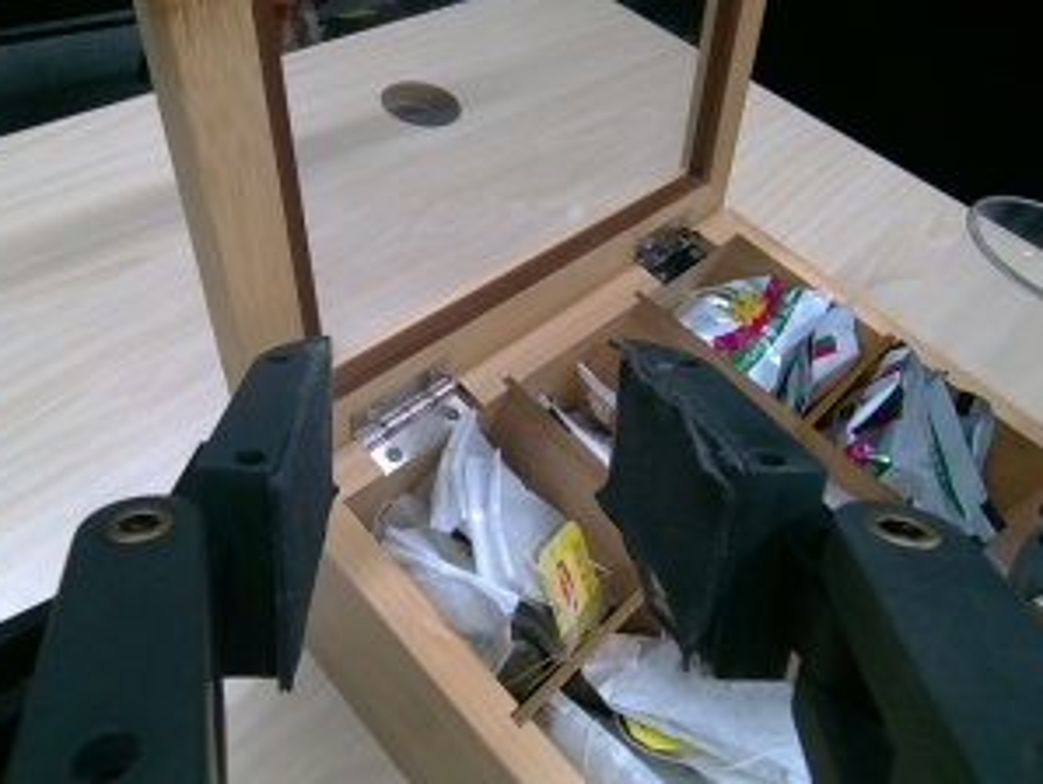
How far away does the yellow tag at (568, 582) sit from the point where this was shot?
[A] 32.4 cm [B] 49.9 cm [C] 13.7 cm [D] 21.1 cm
D
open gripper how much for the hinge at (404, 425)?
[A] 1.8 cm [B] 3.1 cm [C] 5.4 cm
A
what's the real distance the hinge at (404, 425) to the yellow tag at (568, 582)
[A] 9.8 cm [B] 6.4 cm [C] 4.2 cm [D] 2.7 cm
B
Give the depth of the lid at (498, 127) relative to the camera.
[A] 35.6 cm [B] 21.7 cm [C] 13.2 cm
B
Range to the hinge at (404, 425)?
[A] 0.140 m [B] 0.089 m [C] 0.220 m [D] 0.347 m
C
